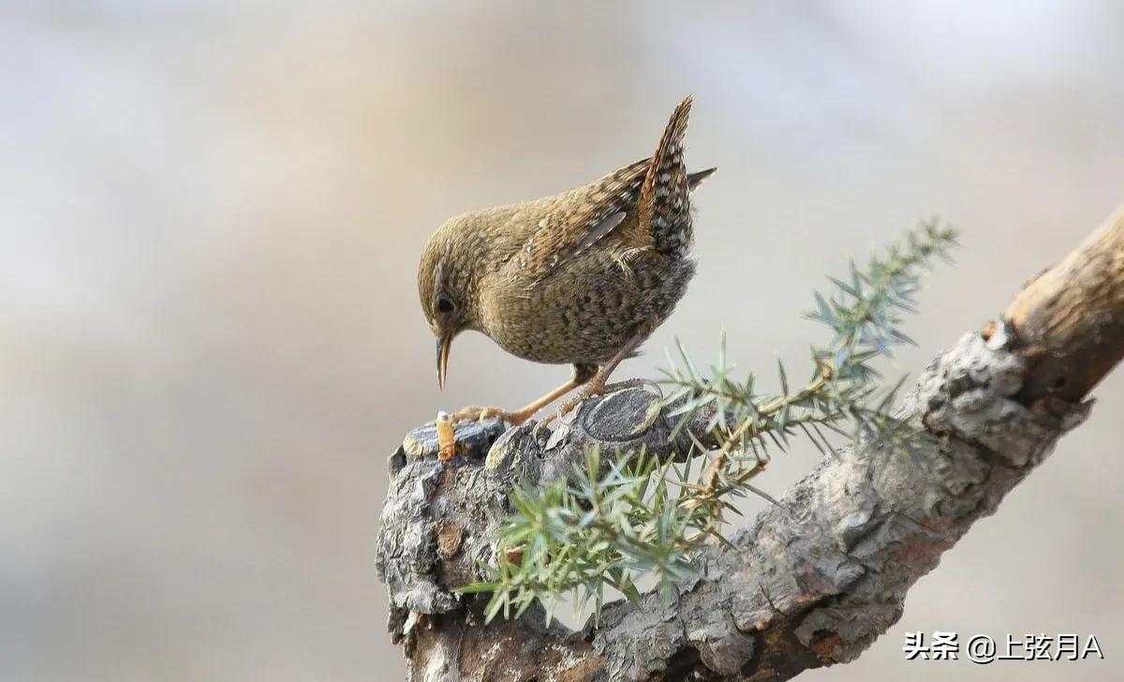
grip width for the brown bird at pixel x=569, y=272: 4.7 cm
